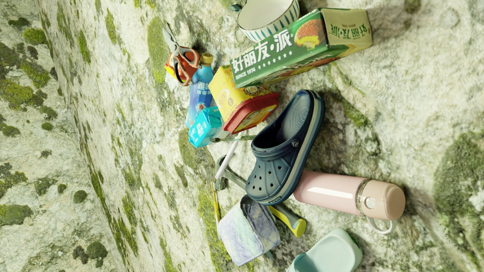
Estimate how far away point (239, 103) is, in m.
0.690
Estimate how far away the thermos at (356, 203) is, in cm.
61.5
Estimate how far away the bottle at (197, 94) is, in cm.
93.3
